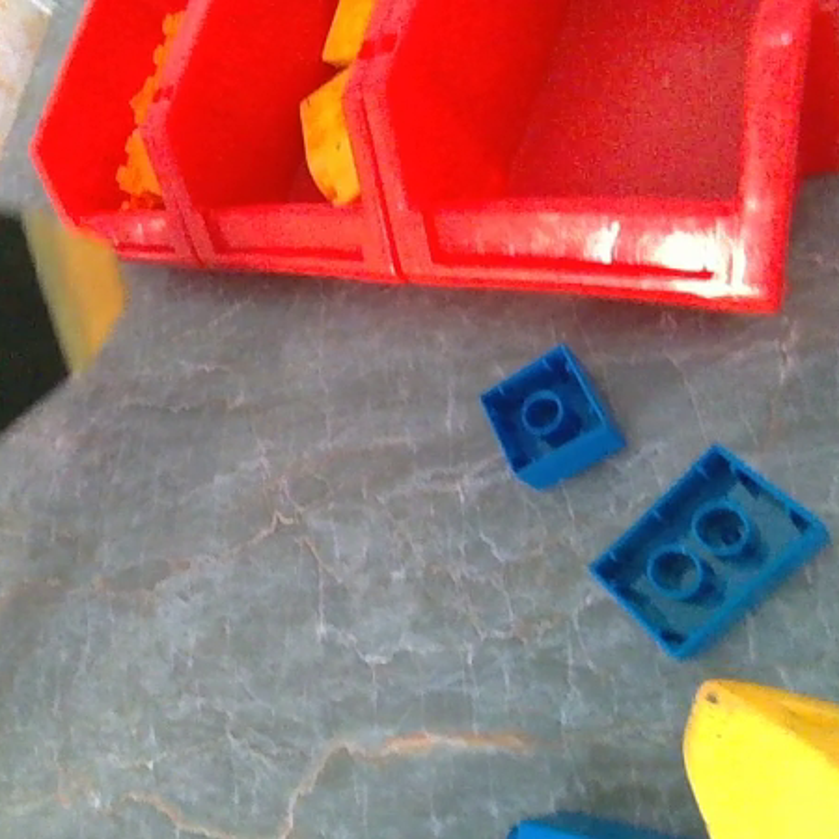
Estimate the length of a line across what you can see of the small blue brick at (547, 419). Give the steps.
True size ≈ 3.7 cm
Edges: (519, 371), (579, 472)
Apparent size = √((579 - 519)² + (472 - 371)²) = 117 px
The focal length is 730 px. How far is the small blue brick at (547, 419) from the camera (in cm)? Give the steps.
Depth = focal length × true size / apparent size = 730 × 3.7 / 117 = 23.1 cm
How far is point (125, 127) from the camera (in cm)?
41.7
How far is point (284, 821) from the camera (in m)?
0.267
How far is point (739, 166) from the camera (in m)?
0.226
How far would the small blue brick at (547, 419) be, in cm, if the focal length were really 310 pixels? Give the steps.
Depth = focal length × true size / apparent size = 310 × 3.7 / 117 = 9.8 cm
